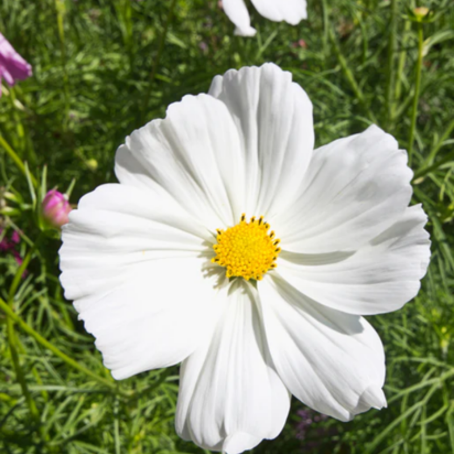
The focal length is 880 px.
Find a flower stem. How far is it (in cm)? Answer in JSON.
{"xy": [416, 92], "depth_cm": 23.4}
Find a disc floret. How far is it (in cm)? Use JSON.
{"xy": [247, 249], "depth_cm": 19.7}
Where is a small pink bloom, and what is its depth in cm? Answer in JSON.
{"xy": [55, 209], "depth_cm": 20.4}
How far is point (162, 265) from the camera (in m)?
0.20
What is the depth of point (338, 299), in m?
0.19
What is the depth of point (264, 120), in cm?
19.6
